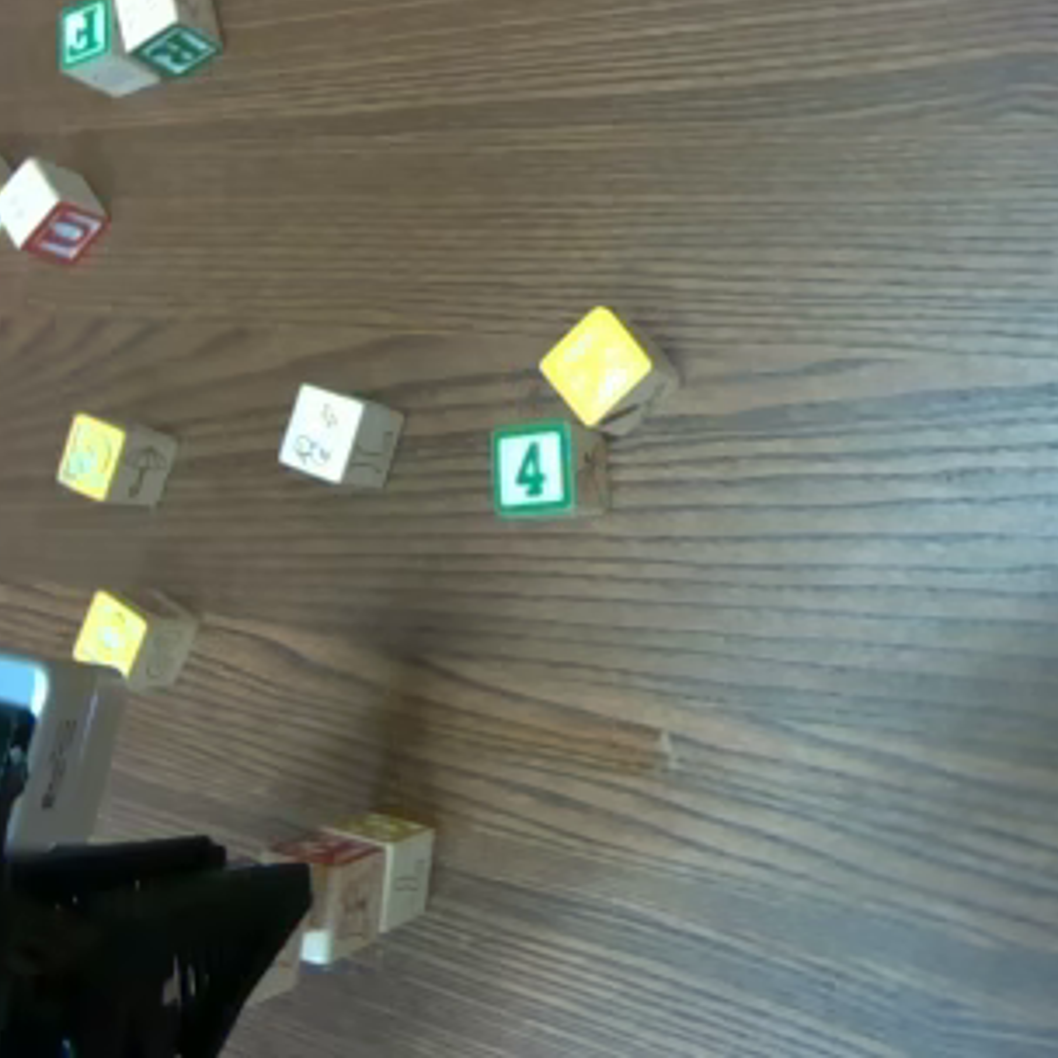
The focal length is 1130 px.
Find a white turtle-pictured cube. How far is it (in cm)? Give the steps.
Location: (339, 447)
Opposite edges: (289, 422), (391, 456)
Span in the image = √((391 − 289)² + (456 − 422)²) = 108 px
Actual span ≈ 3.9 cm
Depth = focal length × actual span ÷ span in the image = 1130 × 3.9 ÷ 108 = 40.8 cm
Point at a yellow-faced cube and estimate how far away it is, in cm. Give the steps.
Location: (607, 374)
Opposite edges: (573, 408), (642, 339)
Span in the image = √((642 − 573)² + (408 − 339)²) = 98 px
Actual span ≈ 3.2 cm
Depth = focal length × actual span ÷ span in the image = 1130 × 3.2 ÷ 98 = 36.9 cm
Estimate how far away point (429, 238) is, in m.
0.441
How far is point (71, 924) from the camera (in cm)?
25.3
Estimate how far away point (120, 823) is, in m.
0.466
